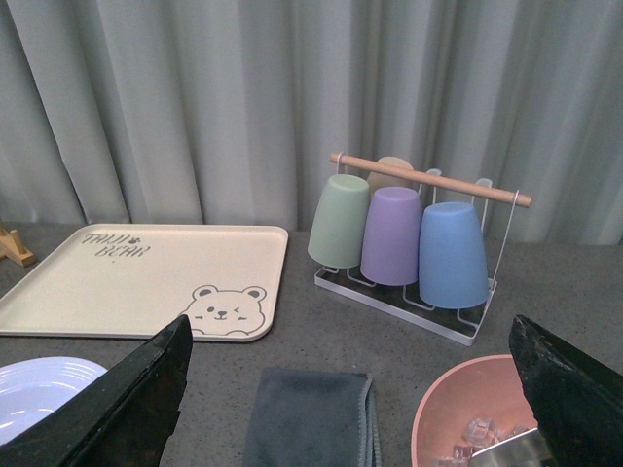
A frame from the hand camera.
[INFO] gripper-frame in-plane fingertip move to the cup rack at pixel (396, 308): right by 0.102 m / down by 0.267 m
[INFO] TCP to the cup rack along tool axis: 0.320 m
